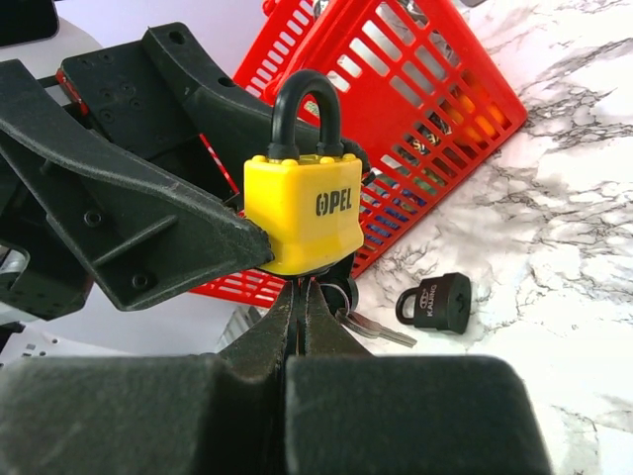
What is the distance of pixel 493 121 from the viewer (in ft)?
1.254

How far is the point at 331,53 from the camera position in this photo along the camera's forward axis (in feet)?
0.981

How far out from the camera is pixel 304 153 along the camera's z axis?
155 millimetres

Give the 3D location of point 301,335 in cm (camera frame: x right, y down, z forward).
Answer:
(-0.4, 2.3, 9.3)

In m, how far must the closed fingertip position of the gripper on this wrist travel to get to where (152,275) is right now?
0.061

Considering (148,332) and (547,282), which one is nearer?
(547,282)

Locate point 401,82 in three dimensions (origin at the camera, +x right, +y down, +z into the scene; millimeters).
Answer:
(72, -138, 340)

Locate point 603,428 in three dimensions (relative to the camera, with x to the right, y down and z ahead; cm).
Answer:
(18.5, 12.3, 25.0)

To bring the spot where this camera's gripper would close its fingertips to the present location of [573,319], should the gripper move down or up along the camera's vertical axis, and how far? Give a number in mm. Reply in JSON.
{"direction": "down", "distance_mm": 41}

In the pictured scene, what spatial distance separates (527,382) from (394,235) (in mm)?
223

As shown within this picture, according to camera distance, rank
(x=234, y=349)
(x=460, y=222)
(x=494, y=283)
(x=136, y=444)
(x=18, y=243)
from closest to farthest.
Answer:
(x=136, y=444) → (x=234, y=349) → (x=18, y=243) → (x=494, y=283) → (x=460, y=222)

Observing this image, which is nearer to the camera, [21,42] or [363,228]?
[21,42]

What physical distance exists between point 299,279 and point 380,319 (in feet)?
1.121

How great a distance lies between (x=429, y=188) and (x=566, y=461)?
0.901 ft

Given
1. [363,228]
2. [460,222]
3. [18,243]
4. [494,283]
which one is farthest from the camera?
[363,228]

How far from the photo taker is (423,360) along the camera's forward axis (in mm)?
34

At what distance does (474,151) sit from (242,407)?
0.417m

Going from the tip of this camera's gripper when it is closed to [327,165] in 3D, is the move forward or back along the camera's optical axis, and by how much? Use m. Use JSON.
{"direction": "back", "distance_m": 0.025}

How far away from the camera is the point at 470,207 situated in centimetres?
41.9

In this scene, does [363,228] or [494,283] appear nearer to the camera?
[494,283]

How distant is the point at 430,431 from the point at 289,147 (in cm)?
10.1

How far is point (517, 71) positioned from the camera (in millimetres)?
441

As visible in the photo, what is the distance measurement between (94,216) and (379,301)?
0.374 metres

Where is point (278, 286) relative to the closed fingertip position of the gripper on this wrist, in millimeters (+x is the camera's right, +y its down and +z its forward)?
(-46, 41, 354)

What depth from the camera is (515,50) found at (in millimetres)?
458

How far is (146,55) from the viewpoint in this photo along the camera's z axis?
0.181 metres

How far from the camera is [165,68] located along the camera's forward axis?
0.180m
